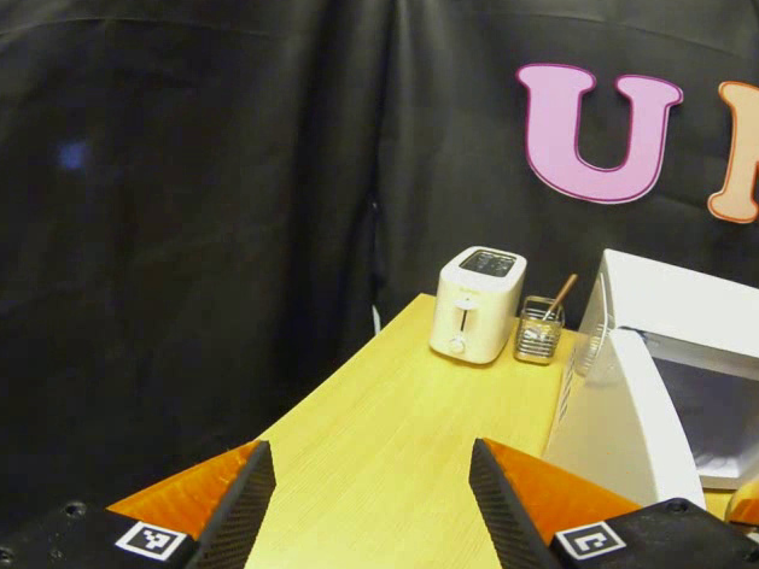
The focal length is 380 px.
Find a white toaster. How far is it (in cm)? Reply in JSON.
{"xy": [477, 305], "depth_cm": 56.8}
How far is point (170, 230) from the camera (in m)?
0.461
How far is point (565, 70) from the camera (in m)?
0.567
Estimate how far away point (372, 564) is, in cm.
27.3
